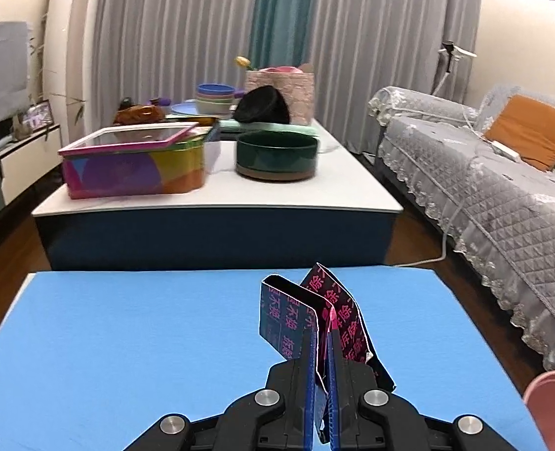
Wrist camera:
- how far away is pixel (383,430) from the camera in this shot
Write numbers in words.
- six centimetres
- How far is pixel (386,311) from me, looking through this camera? Write numbers in words.
- thirty-seven centimetres
- What is the depth value of pixel (98,142)? Write numbers in words.
- forty-six centimetres
